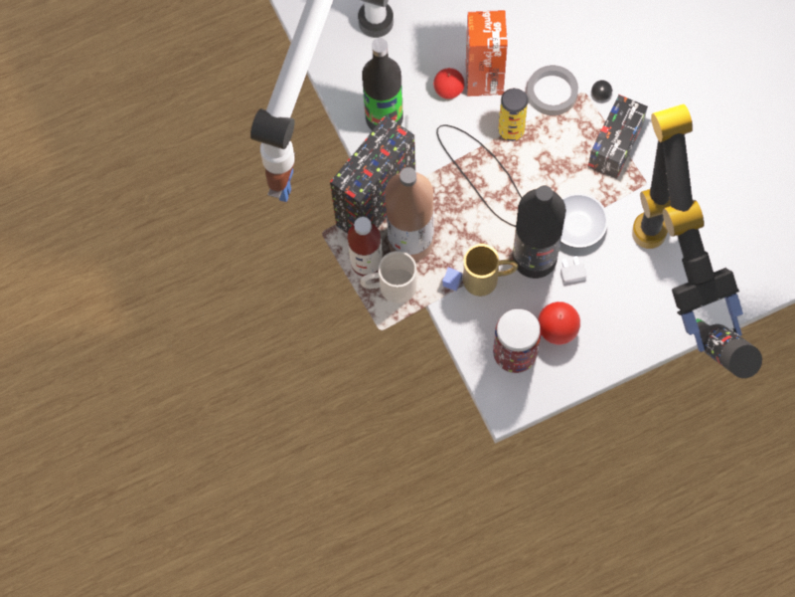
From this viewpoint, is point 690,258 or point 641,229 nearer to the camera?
point 690,258

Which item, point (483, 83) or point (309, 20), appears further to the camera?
point (483, 83)

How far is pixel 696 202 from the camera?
115.80 inches

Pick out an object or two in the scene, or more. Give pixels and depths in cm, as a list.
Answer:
- bowl [583,220]: 330.9 cm

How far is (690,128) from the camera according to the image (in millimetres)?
2894

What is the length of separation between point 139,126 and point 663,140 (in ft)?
6.129

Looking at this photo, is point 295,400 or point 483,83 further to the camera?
point 295,400

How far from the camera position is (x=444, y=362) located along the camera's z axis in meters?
4.158

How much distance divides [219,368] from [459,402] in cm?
59.2

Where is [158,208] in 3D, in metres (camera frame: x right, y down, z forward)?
(-0.604, -0.227, 4.314)

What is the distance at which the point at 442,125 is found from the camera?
11.105ft

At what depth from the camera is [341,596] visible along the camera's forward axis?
397.0 cm

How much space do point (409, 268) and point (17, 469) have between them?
52.73 inches

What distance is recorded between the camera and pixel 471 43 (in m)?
3.214

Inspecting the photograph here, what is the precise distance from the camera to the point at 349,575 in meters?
3.986

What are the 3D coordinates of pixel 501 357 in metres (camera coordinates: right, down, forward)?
(0.192, 0.109, 3.156)

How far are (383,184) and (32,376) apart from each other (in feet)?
4.542

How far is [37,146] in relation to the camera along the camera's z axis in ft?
14.369
